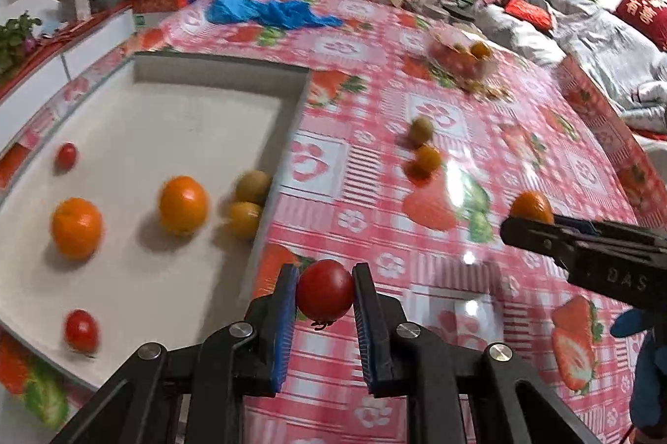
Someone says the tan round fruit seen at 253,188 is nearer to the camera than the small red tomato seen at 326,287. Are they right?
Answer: no
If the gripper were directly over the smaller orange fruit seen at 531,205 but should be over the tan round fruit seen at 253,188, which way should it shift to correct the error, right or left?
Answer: left
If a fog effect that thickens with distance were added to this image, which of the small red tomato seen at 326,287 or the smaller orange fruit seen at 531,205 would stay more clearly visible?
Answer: the small red tomato
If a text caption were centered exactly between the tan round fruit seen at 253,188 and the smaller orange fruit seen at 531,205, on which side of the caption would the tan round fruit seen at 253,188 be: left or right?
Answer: left
